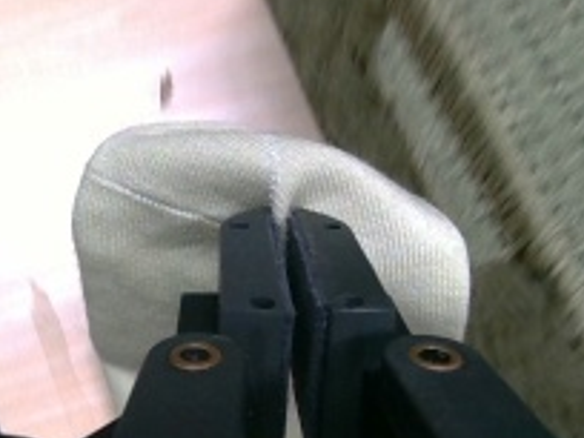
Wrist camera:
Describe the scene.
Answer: Two dark gripper fingers are pinching a piece of light, knitted fabric that looks like a sock. Behind it is a pale pinkish surface on the left, brightly lit in places. On the right is a blurry, textured grey-brown area that looks like carpet or woven fabric.
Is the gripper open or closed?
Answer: The gripper is closed, pinching the fabric.
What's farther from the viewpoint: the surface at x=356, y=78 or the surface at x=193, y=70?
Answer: The surface at x=193, y=70
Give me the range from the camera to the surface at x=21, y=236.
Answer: 25.5cm
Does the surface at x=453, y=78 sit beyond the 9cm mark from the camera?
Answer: Yes
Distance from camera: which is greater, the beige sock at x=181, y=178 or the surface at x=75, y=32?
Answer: The surface at x=75, y=32
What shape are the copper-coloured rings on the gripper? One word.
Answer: Round
